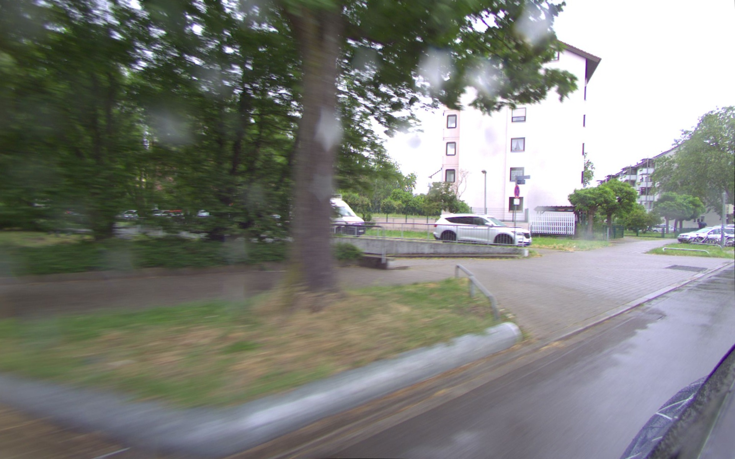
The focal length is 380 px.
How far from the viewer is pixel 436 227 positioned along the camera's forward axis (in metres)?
20.3

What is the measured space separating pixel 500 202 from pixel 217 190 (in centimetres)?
3263

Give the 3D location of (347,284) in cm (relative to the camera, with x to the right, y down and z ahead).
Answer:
(-31, 122, 810)

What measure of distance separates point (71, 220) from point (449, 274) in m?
8.61

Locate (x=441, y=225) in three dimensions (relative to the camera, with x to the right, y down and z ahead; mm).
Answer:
(4139, 12, 20031)

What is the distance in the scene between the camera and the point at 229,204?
1072 cm

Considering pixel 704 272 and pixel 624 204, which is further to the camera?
pixel 624 204

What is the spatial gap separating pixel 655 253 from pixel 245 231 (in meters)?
19.0

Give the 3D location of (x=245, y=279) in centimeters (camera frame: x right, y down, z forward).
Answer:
(-250, 112, 816)

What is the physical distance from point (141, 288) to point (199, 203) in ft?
9.85

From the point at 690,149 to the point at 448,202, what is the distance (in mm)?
59723

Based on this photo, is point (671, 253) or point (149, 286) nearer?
point (149, 286)

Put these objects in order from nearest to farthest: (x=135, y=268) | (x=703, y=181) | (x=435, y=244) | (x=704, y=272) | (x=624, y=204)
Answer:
(x=135, y=268)
(x=704, y=272)
(x=435, y=244)
(x=624, y=204)
(x=703, y=181)

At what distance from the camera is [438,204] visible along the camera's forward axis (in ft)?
98.7

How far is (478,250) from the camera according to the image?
17.2m

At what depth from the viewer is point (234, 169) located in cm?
1077

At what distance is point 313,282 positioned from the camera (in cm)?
822

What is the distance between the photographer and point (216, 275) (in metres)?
8.27

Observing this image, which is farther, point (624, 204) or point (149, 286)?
point (624, 204)

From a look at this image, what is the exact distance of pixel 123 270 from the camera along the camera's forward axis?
757 centimetres

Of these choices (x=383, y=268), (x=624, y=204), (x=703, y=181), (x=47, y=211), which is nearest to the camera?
(x=47, y=211)

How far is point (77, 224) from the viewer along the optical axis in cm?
728

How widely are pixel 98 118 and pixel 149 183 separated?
201 cm
